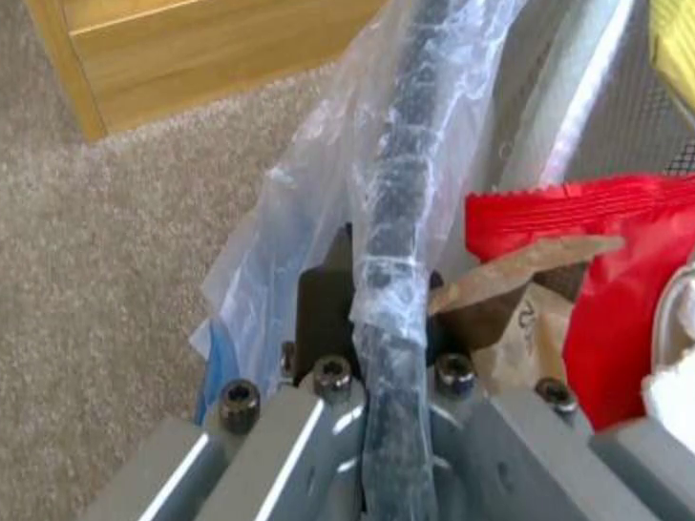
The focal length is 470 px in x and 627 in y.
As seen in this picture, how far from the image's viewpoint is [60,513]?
0.951ft

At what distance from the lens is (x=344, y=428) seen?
0.095 metres

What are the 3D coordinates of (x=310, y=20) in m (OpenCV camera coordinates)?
(-0.029, -0.142, 0.367)

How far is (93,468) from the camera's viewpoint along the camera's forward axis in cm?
30.0

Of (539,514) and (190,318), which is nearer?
(539,514)

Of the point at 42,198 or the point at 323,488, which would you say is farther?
the point at 42,198

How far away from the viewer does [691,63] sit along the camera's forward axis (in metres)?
0.130

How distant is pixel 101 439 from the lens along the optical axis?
1.002ft

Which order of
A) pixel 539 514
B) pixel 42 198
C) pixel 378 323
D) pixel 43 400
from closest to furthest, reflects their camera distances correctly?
pixel 539 514 → pixel 378 323 → pixel 43 400 → pixel 42 198

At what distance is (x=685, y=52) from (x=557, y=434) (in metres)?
0.098

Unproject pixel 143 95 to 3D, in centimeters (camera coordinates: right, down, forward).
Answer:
(-15.5, -9.4, 34.7)

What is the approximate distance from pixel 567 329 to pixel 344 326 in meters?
0.052

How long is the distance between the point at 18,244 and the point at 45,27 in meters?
0.127

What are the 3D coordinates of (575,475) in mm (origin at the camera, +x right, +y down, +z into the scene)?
(34, 24, 72)

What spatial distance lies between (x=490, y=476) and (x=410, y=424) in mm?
16

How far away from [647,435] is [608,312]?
1.34 inches

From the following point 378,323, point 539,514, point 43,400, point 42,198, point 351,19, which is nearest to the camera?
point 539,514

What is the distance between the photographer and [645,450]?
77mm

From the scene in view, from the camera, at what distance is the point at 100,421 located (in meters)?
0.308

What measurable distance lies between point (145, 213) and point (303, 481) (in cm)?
31.4

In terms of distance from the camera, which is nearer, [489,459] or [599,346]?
[489,459]

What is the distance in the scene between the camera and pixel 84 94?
32.2cm

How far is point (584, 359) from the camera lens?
112 millimetres
